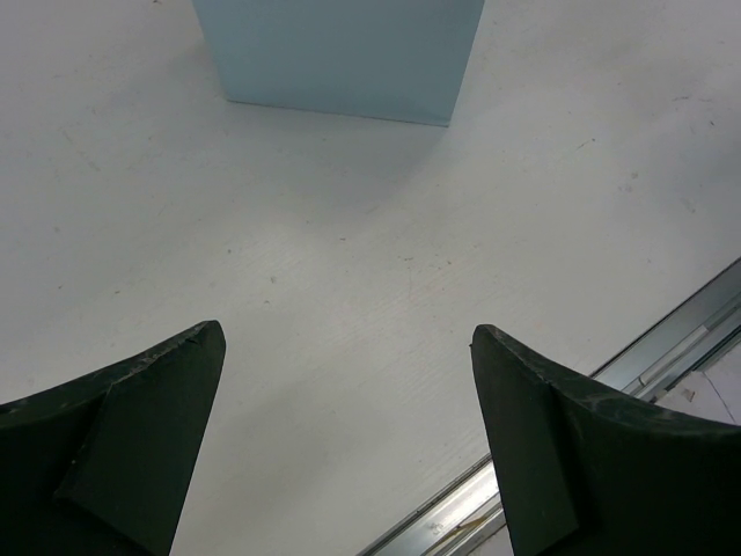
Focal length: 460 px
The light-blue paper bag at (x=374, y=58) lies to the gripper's right.
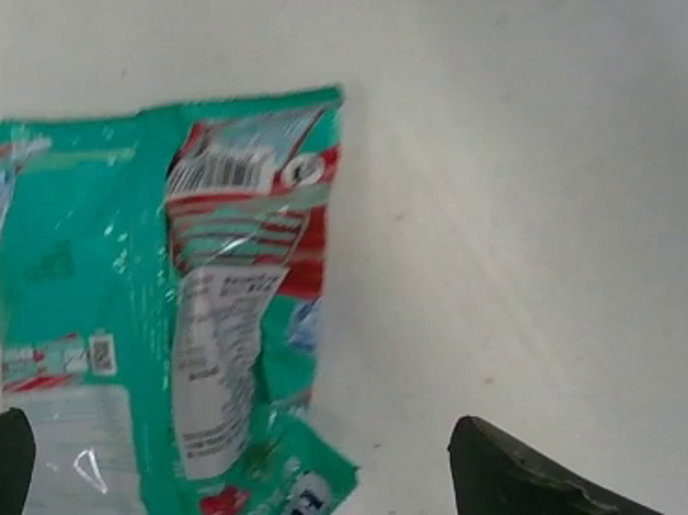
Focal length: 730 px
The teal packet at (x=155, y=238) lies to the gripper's left.
